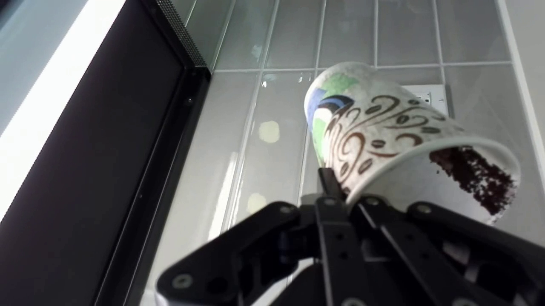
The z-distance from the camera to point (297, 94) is 56.3 cm.
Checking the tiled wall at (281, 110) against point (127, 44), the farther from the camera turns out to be the tiled wall at (281, 110).
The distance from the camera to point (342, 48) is 59.2 cm.
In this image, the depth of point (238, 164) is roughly 52.0 cm.
